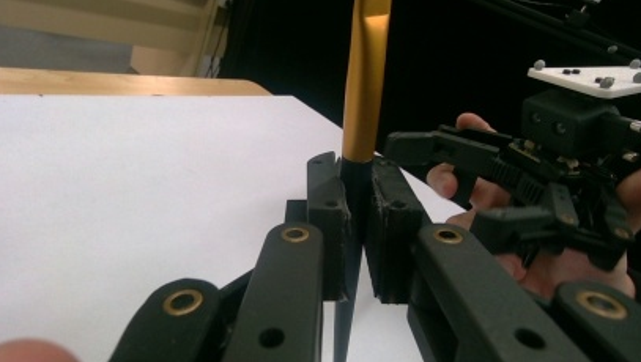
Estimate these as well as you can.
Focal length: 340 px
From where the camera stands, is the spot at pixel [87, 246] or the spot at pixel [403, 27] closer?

spot at pixel [87, 246]

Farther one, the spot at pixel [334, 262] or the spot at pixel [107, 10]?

spot at pixel [107, 10]

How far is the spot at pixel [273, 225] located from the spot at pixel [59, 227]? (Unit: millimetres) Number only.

152

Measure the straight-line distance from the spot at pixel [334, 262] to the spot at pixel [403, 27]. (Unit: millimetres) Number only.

1159

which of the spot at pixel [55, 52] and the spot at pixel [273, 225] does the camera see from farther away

spot at pixel [55, 52]

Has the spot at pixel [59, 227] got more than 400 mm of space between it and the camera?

No

